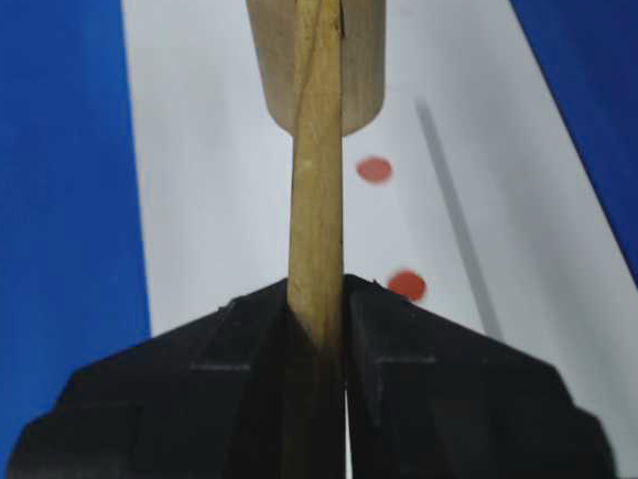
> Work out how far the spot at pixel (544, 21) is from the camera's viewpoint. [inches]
16.7 inches
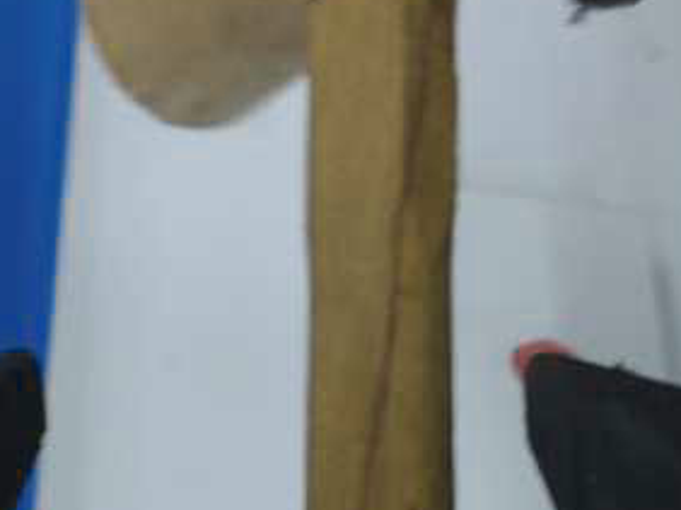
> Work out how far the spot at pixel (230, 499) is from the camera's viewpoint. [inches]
13.6 inches
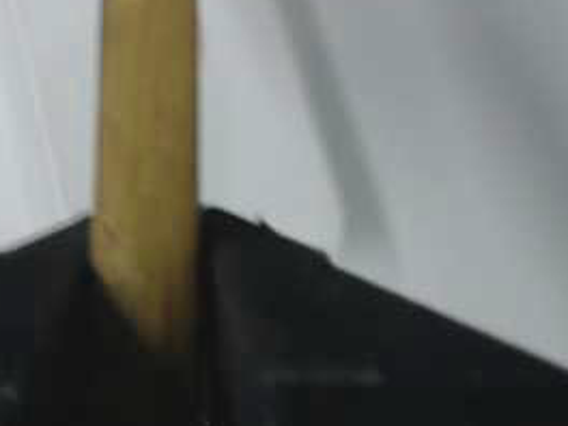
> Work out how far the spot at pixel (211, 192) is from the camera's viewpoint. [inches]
11.2 inches
